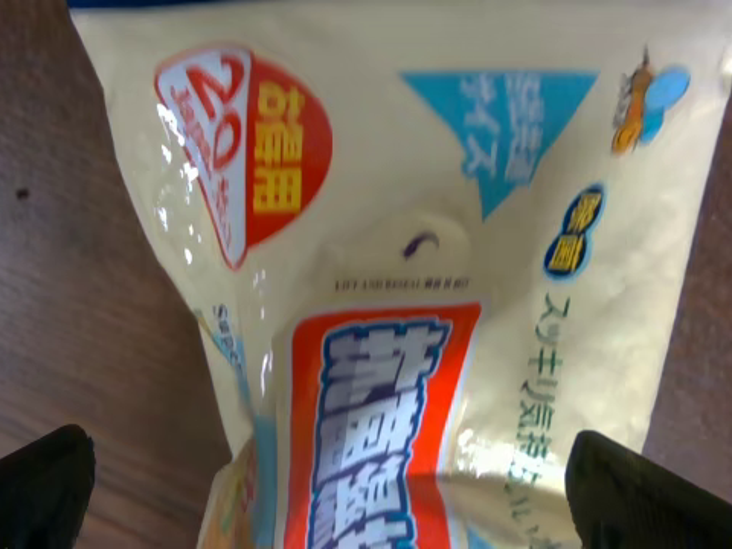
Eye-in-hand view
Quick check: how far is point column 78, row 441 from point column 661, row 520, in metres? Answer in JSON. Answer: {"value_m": 0.096}
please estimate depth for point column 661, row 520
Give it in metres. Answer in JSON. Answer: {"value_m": 0.073}
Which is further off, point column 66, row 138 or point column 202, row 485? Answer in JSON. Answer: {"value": "point column 202, row 485"}
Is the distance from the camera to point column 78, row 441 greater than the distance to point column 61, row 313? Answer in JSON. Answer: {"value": false}
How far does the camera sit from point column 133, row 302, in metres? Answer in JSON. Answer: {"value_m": 0.126}
